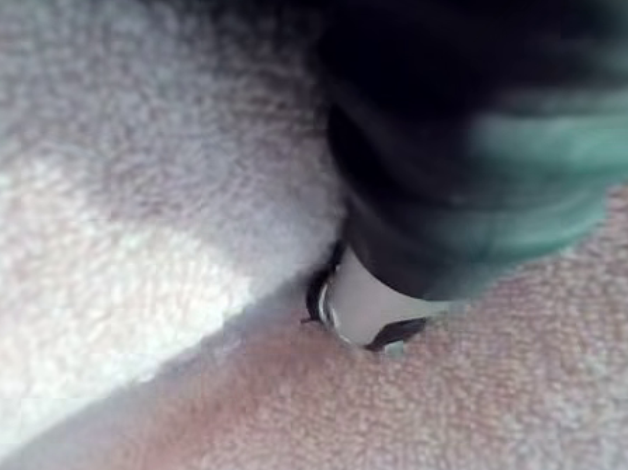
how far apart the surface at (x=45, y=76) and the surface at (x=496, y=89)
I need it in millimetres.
Estimated: 65 mm.
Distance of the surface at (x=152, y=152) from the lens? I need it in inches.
I'd say 2.9 in.
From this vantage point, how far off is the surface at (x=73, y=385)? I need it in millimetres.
I'd say 88 mm.
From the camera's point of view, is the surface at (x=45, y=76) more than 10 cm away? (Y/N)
N
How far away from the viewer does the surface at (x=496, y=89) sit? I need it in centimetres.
4.9 cm.
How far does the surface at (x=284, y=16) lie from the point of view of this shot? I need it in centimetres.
The depth is 6.9 cm.
